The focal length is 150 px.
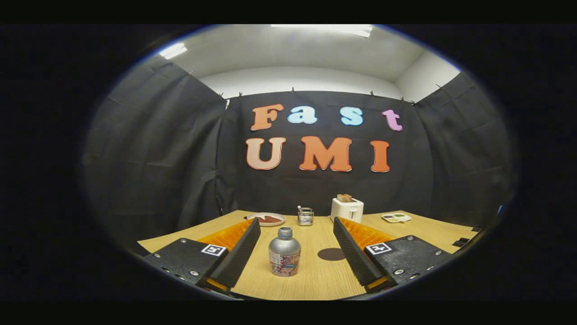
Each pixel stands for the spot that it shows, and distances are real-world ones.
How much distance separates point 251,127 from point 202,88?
64.8 cm

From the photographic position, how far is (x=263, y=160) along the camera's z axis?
1111 millimetres

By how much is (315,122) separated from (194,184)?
1087 millimetres

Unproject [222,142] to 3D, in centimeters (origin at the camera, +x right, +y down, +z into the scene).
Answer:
(-59.4, -25.8, 115.9)

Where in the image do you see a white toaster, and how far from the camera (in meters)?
(346, 209), 0.630 meters

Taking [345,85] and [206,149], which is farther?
[345,85]

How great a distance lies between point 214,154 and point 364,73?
2.22m

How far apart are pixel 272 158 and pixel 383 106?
3.630 ft

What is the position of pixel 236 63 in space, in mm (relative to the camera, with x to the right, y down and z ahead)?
(-777, -1697, 1463)

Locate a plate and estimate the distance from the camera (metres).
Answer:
(267, 219), 0.813 metres

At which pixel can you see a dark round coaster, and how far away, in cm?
(332, 254), 41.9 cm

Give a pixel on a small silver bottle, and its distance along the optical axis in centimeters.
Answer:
(284,253), 28.8 centimeters

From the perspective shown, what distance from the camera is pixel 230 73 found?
1593 millimetres

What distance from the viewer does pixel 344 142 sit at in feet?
3.39

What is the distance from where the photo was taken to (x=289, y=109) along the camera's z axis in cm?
114.1

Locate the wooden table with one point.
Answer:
[315,282]

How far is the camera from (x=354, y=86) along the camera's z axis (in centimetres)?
141.4

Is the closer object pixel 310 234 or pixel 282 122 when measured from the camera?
pixel 310 234

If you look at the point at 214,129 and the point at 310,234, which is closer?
the point at 310,234

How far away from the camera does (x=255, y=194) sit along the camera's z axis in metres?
1.09

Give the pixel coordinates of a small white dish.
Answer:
[397, 217]

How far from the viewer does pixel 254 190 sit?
1096mm

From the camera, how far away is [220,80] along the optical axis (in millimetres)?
1583
